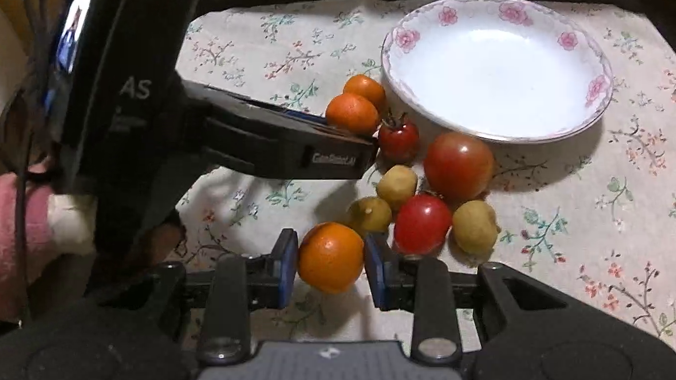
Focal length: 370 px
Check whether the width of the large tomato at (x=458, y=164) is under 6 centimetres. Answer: Yep.
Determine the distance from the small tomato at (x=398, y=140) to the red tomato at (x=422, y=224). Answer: ~6.4 centimetres
